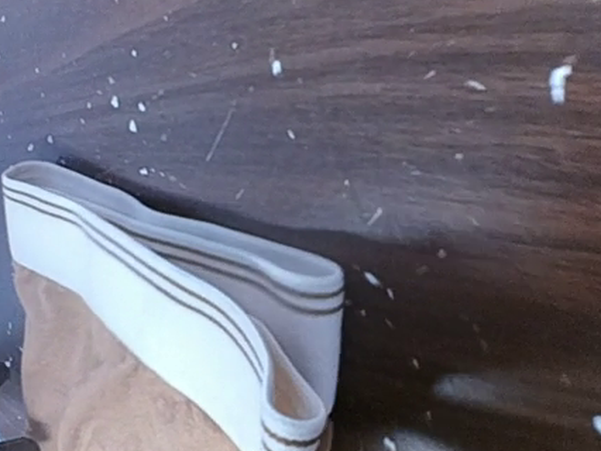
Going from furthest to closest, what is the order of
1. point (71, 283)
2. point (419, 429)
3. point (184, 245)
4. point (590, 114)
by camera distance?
point (71, 283), point (184, 245), point (419, 429), point (590, 114)

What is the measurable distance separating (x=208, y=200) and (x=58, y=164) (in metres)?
0.080

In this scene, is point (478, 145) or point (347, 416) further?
point (347, 416)

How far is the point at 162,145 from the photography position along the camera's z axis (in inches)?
5.15

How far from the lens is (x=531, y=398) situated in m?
0.087

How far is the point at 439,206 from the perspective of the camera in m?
0.092

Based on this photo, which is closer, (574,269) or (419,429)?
(574,269)

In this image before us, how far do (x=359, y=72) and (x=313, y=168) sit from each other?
24 mm

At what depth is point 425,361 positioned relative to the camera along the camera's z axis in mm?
99

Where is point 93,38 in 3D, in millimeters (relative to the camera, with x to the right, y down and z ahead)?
(-69, -63, 142)

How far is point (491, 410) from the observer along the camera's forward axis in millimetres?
92

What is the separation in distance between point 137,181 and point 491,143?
4.01 inches

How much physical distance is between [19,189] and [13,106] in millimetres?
49

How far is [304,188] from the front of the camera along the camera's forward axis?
108 mm

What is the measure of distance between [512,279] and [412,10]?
5.6cm

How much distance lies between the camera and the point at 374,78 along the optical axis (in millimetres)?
94

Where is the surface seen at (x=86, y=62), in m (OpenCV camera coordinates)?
(-0.072, -0.056, 0.146)

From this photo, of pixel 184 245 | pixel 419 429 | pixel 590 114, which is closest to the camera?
pixel 590 114

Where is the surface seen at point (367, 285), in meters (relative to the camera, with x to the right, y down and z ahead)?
(0.015, 0.013, 0.104)

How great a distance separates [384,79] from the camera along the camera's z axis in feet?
0.305

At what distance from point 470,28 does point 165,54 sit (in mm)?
83

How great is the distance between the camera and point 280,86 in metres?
0.106

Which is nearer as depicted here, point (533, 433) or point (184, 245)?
point (533, 433)
